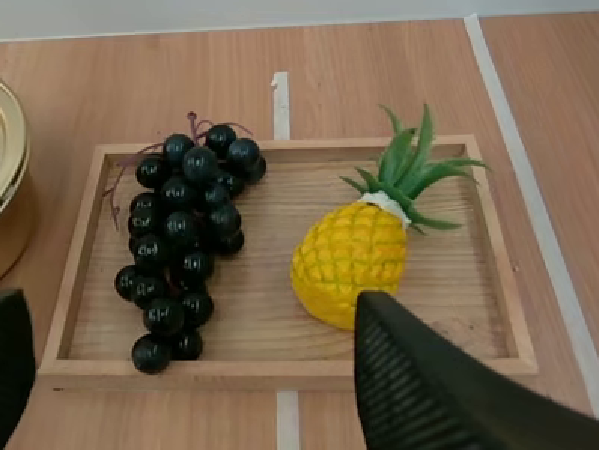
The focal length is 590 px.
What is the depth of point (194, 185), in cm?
34.1
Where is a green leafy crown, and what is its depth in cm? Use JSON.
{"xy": [407, 170], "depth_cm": 33.2}
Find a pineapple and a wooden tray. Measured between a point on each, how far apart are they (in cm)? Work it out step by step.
Pineapple: at (349, 256), depth ~ 29.3 cm
Wooden tray: at (265, 343), depth ~ 32.8 cm
Gap in the image plane ~ 6.9 cm
Depth gap = 32.8 - 29.3 = 3.5 cm
Straight-line distance = sqrt(gap in the image plane**2 + depth gap**2) = sqrt(6.9**2 + 3.5**2) = 7.7 cm
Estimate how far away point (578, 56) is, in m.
0.46
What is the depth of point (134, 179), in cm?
40.4
